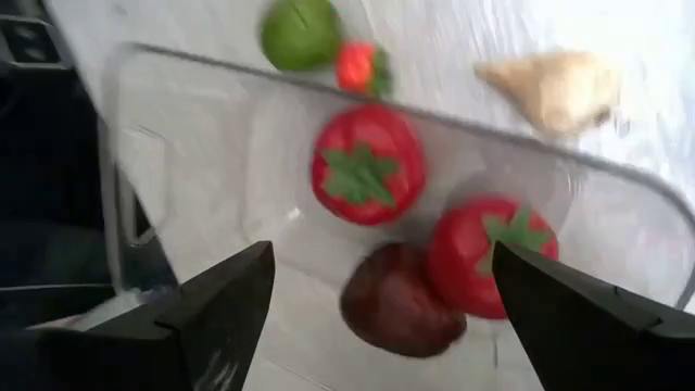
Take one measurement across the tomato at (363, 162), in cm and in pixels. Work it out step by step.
Physical size ~ 6.0 cm
Edges: (326, 125), (409, 208)
Size in the image = sqrt((409 - 326)**2 + (208 - 125)**2) = 117 px
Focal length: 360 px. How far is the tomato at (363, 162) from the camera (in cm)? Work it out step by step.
Depth = focal length * physical size / size in the image = 360 * 6.0 / 117 = 18.5 cm
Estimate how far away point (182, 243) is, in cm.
34.1
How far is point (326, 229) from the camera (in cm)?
27.3
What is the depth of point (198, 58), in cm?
27.8
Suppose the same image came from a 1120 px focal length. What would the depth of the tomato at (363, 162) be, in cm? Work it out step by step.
Depth = focal length * physical size / size in the image = 1120 * 6.0 / 117 = 57.4 cm
